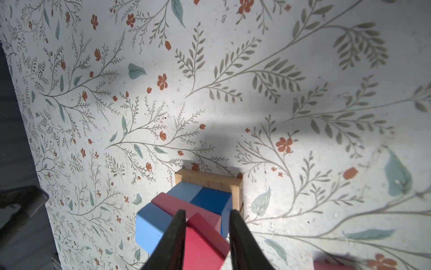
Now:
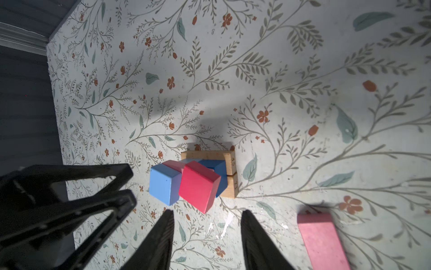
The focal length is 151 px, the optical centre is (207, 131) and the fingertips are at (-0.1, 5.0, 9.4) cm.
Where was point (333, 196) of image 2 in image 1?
[362, 250]
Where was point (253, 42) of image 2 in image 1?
[281, 43]
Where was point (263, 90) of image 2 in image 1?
[288, 112]
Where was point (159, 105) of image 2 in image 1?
[147, 108]
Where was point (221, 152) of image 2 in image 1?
[226, 182]
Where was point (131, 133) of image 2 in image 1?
[112, 136]
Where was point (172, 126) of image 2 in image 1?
[164, 137]
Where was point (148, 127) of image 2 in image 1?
[133, 132]
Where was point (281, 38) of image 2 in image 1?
[324, 44]
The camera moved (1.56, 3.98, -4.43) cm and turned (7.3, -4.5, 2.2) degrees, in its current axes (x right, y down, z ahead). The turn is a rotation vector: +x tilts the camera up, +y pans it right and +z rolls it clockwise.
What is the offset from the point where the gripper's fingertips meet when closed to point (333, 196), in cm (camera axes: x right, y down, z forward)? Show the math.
In image 1: (362, 250)
Lens distortion: small
With the camera's turn undone = (362, 250) rotated by (-7.3, 4.5, -2.2) degrees = (418, 292)
Shift in y = 292 - 196 = 96 px
Pixels from centre = 292 - 131 = 161 px
Depth = (focal length * move down - pixels from centre * move ahead) / shift = (151 * 3.98 - 161 * (-4.43)) / 96 = (600.98 - (-713.23)) / 96 = 1314.21 / 96 = 13.7 cm
Right of the camera: about 11.5 cm
Down from the camera: about 5.4 cm
Offset = (right, down, depth) - fingertips = (11.5, 5.4, 13.7) - (-0.1, 5.0, 9.4) = (11.6, 0.4, 4.3) cm
Between the fingers? no
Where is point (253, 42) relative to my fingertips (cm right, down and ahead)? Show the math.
In image 1: (281, 43)
Lens distortion: small
With the camera's turn undone = (281, 43) rotated by (-7.3, 4.5, -2.2) degrees = (288, 61)
Shift in x = 288 - 253 = 35 px
Pixels from centre = 288 - 207 = 81 px
Depth = (focal length * move right - pixels from centre * move ahead) / shift = (151 * 1.56 - 81 * (-4.43)) / 35 = (235.56 - (-358.83)) / 35 = 594.39 / 35 = 17.0 cm
Right of the camera: about 5.1 cm
Down from the camera: about -9.4 cm
Offset = (right, down, depth) - fingertips = (5.1, -9.4, 17.0) - (-0.1, 5.0, 9.4) = (5.2, -14.4, 7.6) cm
Between the fingers? no
